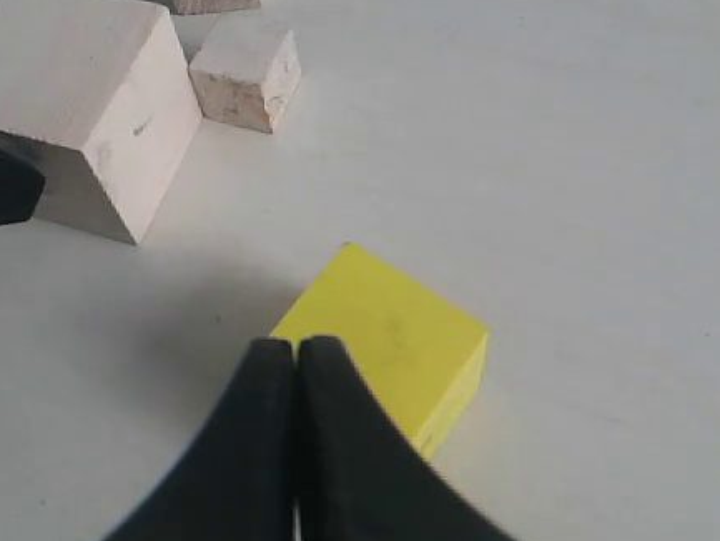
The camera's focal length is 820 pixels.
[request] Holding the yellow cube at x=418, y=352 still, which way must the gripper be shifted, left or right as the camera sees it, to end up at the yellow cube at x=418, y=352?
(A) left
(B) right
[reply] (B)
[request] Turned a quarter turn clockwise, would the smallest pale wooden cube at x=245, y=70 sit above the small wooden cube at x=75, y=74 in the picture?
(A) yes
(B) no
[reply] (B)
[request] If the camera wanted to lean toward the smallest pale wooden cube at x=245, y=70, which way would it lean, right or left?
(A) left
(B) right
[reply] (A)
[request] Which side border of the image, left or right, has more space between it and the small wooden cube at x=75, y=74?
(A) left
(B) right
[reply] (B)
